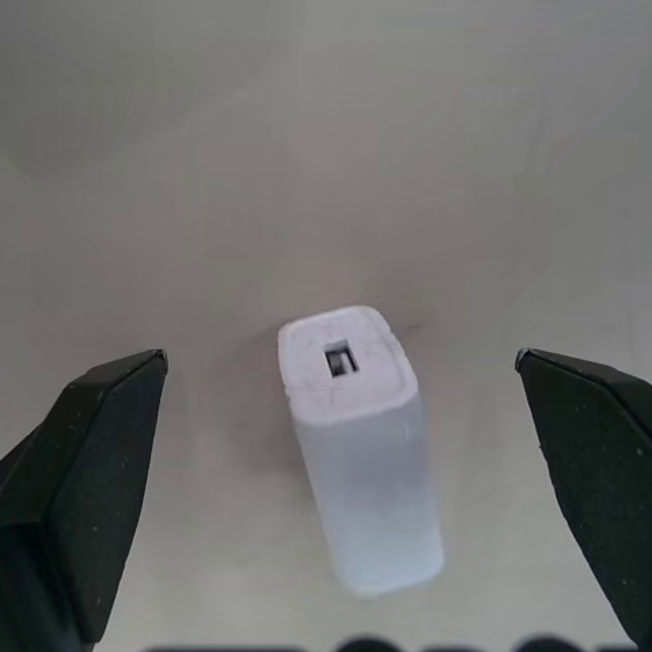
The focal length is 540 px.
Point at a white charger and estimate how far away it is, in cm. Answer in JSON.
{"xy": [355, 442], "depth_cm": 8.5}
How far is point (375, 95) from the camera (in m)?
0.094
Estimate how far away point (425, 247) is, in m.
0.108
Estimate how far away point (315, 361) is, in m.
0.095
